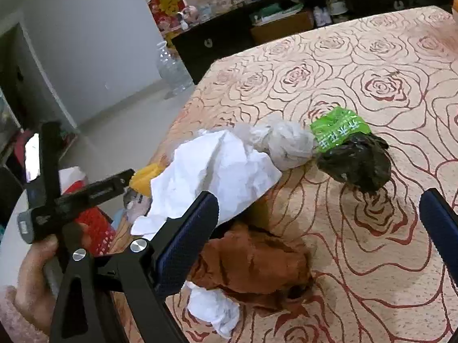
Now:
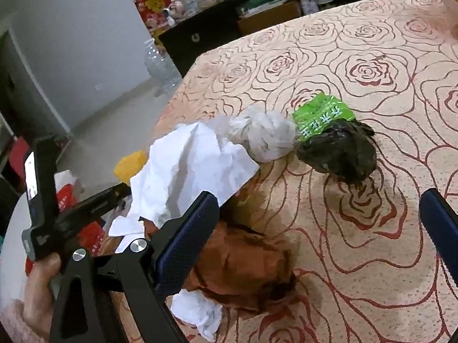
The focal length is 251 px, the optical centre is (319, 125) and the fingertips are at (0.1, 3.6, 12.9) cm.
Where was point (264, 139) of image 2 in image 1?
[284, 149]
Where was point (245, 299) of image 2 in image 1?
[264, 298]
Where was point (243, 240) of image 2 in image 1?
[265, 242]
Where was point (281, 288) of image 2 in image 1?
[298, 288]
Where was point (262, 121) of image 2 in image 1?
[282, 131]
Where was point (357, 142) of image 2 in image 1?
[375, 154]
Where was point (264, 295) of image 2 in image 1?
[281, 295]
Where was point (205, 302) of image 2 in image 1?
[222, 300]
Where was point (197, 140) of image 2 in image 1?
[224, 147]
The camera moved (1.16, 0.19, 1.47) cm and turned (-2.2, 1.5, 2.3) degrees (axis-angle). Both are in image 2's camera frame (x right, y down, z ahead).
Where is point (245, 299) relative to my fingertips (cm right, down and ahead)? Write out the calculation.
Match in image 1: (264, 298)
Lens distortion: too large to triangulate
Depth by eye ≈ 12.8 cm
Right of the camera ≈ -4.7 cm
Down from the camera ≈ 11.4 cm
Offset = (right, down, depth) - fingertips = (-4.7, 11.4, 12.8) - (0.1, 3.6, 12.9) = (-4.8, 7.8, -0.1) cm
Would closing now pinch that exact spot? no
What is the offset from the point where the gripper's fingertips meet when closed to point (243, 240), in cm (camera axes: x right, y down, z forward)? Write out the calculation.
Match in image 1: (265, 242)
Lens distortion: too large to triangulate
Depth by eye ≈ 15.1 cm
Right of the camera ≈ -5.1 cm
Down from the camera ≈ 7.8 cm
Offset = (right, down, depth) - fingertips = (-5.1, 7.8, 15.1) - (0.1, 3.6, 12.9) = (-5.2, 4.2, 2.2) cm
Would closing now pinch that exact spot? no
